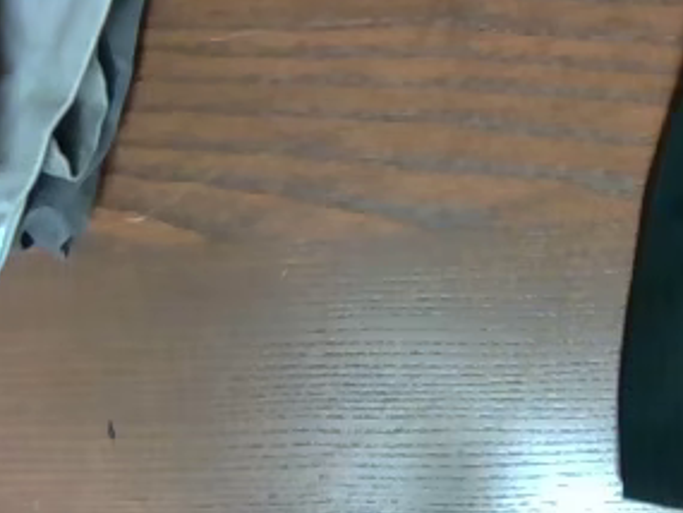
Operator: From the camera's point of view, which is nearer: pixel 185,106 or pixel 61,32?
Robot: pixel 61,32
Operator: How far does the camera sit from pixel 274,27?
Robot: 280 mm
Operator: How much distance separates the camera from pixel 463,166?
Robot: 274 mm
Operator: Under 700 mm from the camera, pixel 128,336? Return a boolean.
Robot: true
